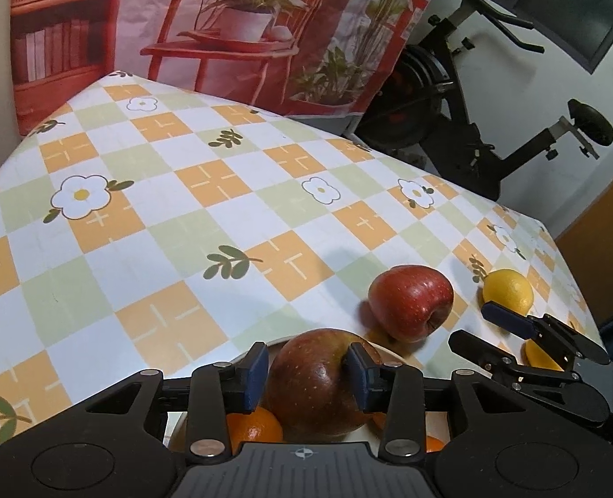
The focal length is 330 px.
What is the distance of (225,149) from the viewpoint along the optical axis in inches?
13.22

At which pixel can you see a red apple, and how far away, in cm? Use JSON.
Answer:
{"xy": [411, 303], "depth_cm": 21.9}

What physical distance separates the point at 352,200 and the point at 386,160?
0.143 metres

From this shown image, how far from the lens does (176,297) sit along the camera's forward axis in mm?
212

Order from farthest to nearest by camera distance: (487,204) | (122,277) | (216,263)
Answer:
(487,204)
(216,263)
(122,277)

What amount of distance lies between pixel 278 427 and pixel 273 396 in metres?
0.016

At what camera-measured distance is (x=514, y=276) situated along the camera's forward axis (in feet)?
0.991

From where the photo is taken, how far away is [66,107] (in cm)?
29.7

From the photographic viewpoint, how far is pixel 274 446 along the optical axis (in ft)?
0.194

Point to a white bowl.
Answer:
(276,343)

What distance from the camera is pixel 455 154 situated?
3.956 feet

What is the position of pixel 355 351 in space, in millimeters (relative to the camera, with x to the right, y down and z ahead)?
(21, 43, 136)

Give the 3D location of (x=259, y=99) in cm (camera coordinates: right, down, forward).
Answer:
(-13.5, -43.4, 88.3)

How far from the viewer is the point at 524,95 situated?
3.585 ft

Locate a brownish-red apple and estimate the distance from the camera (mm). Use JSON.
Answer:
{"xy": [316, 385], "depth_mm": 140}

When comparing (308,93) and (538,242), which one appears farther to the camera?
(308,93)

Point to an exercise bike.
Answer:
(467, 120)

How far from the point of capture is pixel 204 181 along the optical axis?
0.293 m

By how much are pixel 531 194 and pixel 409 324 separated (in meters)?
1.416

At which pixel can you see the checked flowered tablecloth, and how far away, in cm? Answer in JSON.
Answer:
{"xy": [179, 204], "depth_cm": 26.5}

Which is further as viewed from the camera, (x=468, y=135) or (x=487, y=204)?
(x=468, y=135)

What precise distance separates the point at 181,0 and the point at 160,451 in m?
0.740
